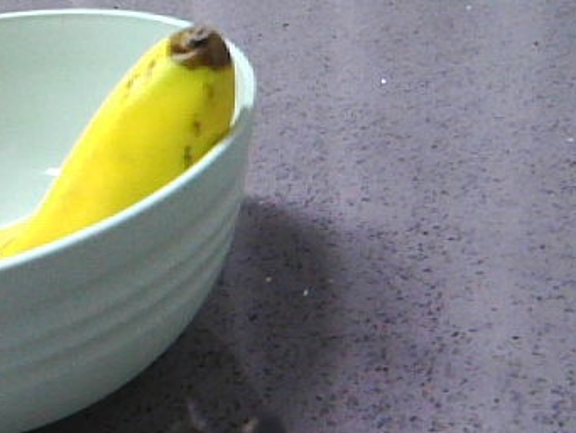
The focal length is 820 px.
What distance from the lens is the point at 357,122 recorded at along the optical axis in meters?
0.449

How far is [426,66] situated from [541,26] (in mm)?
92

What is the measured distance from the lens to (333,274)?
1.086 ft

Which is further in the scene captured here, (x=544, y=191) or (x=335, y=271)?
(x=544, y=191)

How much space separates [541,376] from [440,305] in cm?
4.8

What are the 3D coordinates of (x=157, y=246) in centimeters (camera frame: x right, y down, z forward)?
(-3.3, 0.7, 20.8)

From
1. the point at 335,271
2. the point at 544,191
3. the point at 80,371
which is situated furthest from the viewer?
the point at 544,191

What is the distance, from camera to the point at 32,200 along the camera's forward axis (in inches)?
13.45

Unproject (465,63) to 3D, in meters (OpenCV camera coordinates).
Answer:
(0.103, -0.090, 0.505)

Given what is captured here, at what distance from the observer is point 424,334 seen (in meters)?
0.297

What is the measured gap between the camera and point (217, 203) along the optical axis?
22.8 centimetres

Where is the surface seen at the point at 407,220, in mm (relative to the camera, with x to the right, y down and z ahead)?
(51, 2, 362)

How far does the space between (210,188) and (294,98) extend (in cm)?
26.9

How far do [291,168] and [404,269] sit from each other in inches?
3.96

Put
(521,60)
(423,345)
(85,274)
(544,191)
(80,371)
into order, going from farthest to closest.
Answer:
(521,60) > (544,191) > (423,345) > (80,371) > (85,274)

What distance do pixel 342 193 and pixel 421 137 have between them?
2.62 inches

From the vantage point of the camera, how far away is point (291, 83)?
0.501m

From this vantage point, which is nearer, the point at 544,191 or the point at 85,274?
the point at 85,274

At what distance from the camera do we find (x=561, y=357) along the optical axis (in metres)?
0.283

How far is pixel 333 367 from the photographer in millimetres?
284

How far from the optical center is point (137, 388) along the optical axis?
11.02 inches

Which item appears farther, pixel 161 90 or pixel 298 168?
pixel 298 168

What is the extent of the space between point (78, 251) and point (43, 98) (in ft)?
0.558
